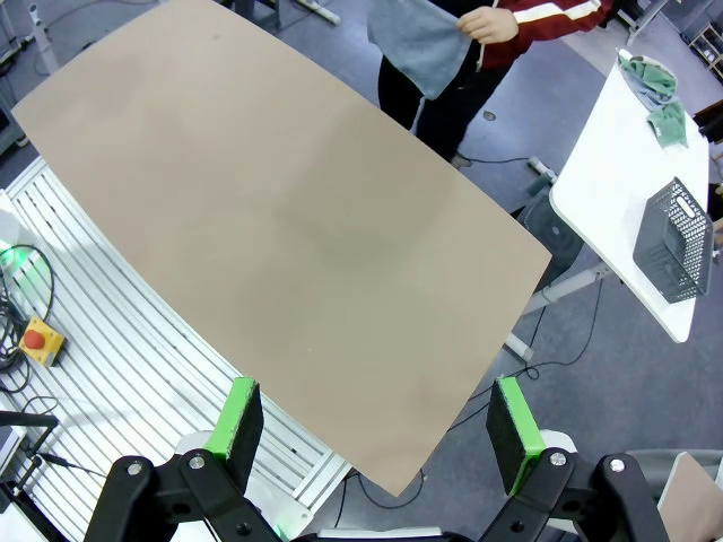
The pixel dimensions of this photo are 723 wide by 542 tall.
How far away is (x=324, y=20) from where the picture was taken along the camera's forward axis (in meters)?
2.159

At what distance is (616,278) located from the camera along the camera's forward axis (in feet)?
6.589

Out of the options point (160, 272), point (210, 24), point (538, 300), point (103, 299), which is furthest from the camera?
point (538, 300)

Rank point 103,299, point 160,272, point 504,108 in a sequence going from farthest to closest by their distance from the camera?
point 504,108 > point 103,299 > point 160,272

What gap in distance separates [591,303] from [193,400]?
1.935 m

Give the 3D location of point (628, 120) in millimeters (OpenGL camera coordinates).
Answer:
(913, 548, -1125)

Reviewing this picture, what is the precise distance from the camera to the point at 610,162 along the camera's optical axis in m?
1.015

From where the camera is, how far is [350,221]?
0.751 meters

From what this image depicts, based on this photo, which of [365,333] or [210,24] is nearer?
[365,333]

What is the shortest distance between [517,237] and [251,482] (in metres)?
0.725

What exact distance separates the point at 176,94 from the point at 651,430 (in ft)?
8.441

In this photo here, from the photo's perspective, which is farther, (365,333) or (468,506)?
(468,506)

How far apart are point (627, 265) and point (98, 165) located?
1.243 m

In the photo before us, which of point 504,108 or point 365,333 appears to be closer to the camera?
point 365,333

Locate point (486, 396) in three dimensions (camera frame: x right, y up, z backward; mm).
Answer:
(525, -500, -1645)

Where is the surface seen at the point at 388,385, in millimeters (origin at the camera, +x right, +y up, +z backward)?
(42, -178, -672)

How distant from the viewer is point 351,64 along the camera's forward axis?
2.065 metres

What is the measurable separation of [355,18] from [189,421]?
2.459 metres

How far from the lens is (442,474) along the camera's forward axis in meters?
1.509

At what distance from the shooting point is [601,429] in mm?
1705

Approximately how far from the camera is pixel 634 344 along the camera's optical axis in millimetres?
1909

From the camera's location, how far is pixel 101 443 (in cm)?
64.4

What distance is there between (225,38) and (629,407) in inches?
92.97
